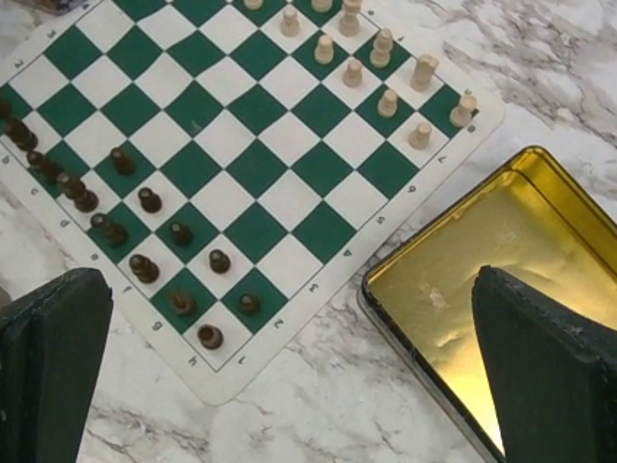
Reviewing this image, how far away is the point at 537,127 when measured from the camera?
0.520m

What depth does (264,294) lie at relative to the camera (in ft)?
1.565

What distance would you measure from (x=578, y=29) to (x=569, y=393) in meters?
0.534

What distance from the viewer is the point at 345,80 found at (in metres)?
0.522

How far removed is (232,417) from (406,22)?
1.166 feet

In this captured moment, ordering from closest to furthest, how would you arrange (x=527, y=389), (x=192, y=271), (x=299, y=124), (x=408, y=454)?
(x=527, y=389)
(x=408, y=454)
(x=192, y=271)
(x=299, y=124)

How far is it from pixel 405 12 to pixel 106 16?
260mm

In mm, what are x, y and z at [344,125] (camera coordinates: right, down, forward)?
(29, -87, 515)

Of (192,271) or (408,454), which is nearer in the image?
(408,454)

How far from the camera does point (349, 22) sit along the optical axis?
0.525m

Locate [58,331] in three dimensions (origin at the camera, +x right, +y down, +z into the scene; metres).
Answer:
(-0.047, 0.019, 0.121)

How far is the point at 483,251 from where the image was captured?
19.15 inches

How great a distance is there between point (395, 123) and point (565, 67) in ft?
0.526

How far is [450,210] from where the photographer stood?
0.451 m

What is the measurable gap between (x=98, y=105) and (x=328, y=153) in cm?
19.4

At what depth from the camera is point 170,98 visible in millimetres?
518

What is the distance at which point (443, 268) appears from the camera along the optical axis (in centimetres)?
48.2

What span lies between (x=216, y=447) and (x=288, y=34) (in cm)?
33.5

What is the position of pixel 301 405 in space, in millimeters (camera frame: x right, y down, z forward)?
(-5, 124, 458)

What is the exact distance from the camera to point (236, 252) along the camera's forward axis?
19.09 inches

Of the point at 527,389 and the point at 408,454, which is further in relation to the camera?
the point at 408,454

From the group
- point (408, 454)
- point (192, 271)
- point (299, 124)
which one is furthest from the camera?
point (299, 124)

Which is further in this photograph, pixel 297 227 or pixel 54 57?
pixel 54 57
